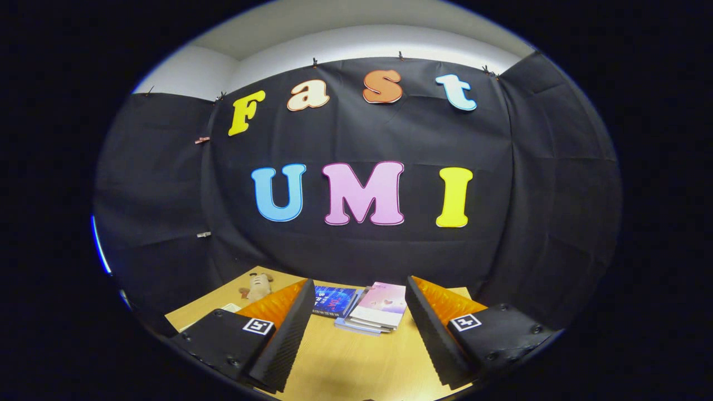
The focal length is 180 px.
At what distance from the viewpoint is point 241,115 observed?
80.0 centimetres

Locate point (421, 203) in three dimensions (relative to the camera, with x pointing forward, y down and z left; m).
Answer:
(0.781, -0.022, -0.265)

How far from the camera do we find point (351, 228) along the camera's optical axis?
0.832m

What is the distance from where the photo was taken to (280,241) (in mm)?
903

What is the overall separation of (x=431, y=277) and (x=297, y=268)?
2.382 ft

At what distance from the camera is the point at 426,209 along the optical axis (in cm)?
78.2

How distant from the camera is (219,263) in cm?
93.2

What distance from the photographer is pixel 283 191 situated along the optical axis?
2.773 feet

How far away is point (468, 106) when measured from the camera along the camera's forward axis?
0.666 metres

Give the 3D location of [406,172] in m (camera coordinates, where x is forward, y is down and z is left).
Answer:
(0.765, -0.177, -0.197)

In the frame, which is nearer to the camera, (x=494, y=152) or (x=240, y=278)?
(x=494, y=152)

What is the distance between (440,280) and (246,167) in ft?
4.146

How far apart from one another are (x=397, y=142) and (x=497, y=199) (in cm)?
59.4

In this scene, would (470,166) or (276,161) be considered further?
(276,161)

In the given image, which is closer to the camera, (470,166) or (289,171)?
(470,166)

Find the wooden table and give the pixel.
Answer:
(345, 367)

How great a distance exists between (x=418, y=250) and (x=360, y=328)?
49.4 cm

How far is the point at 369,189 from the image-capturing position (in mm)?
792
